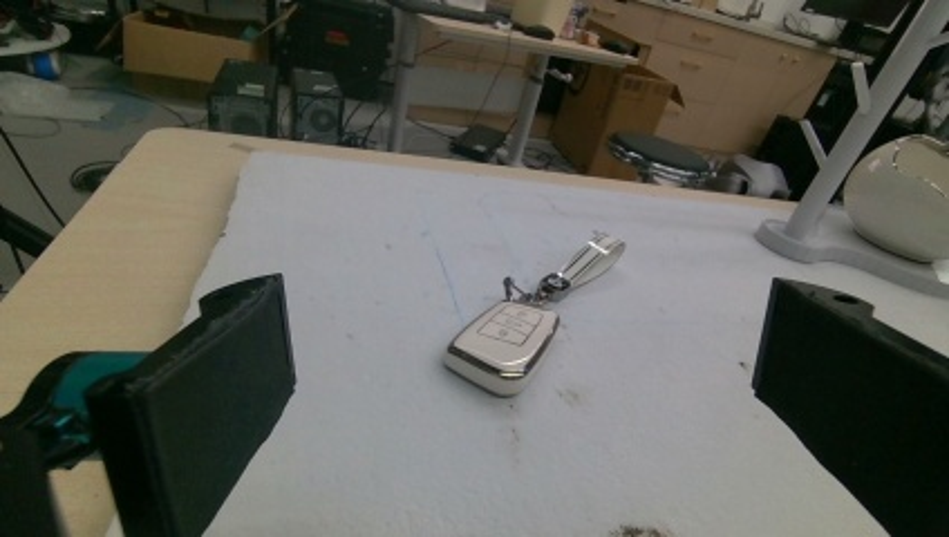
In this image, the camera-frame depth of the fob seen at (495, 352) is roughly 23 cm.
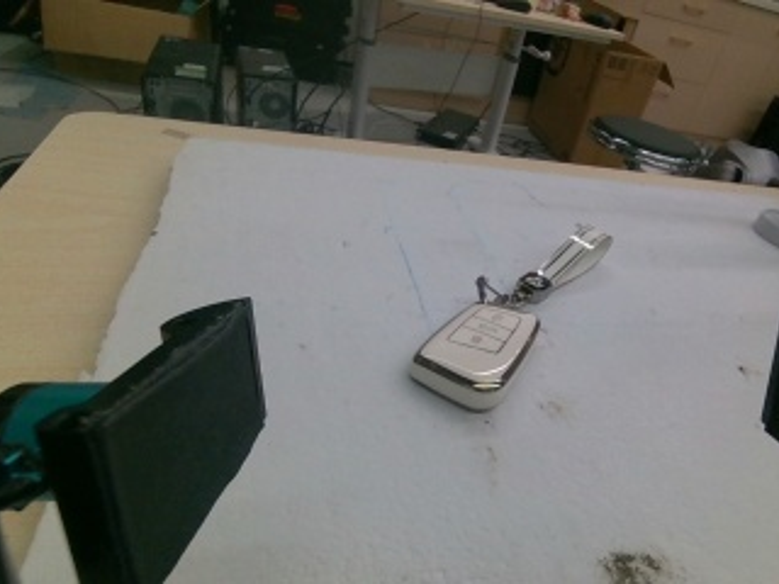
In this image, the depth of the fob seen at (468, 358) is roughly 22 cm.
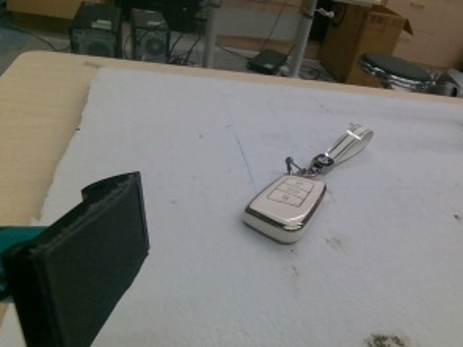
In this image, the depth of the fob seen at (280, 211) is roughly 22 cm.
